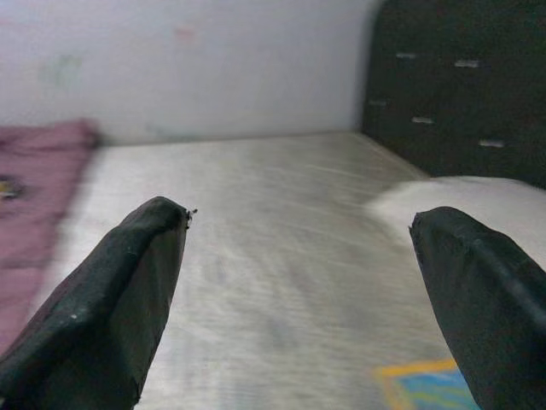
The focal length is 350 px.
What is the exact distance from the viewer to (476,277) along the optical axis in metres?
0.074

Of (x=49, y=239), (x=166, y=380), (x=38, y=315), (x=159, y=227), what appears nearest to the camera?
(x=38, y=315)

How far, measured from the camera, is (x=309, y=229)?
86.8 centimetres

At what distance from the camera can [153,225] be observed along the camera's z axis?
0.078 metres

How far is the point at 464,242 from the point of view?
0.079 m

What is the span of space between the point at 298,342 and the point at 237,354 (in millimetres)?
100

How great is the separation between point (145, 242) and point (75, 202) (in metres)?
1.012

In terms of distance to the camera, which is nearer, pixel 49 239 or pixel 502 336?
pixel 502 336

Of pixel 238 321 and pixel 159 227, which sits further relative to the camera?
pixel 238 321

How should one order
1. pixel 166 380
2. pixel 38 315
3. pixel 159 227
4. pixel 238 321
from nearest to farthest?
pixel 38 315, pixel 159 227, pixel 166 380, pixel 238 321

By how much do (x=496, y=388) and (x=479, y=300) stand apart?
0.056ft

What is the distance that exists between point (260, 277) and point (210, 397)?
26.0 cm

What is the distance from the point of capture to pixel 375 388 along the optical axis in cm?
50.2

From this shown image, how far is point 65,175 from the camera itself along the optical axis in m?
1.040

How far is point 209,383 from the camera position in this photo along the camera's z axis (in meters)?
0.503

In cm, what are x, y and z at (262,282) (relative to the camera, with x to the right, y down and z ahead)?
(-2.2, 15.8, 69.5)

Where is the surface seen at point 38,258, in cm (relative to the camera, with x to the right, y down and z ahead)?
(-48.0, 11.3, 71.3)

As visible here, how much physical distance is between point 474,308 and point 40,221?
3.112ft

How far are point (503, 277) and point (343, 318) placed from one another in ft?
1.929

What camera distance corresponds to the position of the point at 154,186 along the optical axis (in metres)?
1.045

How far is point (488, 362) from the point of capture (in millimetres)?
72

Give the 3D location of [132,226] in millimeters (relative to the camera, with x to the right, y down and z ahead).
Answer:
(-31, 5, 76)
